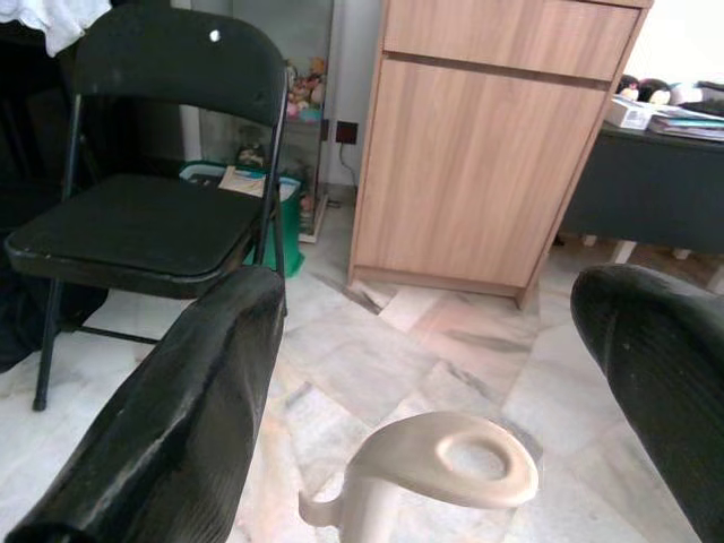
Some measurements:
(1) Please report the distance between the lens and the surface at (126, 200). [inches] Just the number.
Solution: 34.4
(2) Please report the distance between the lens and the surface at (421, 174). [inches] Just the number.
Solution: 46.0
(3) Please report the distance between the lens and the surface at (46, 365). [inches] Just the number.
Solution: 35.4
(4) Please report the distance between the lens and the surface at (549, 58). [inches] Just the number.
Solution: 39.8
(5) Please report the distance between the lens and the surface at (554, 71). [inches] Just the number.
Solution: 40.3
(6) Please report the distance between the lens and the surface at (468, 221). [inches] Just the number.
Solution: 48.4
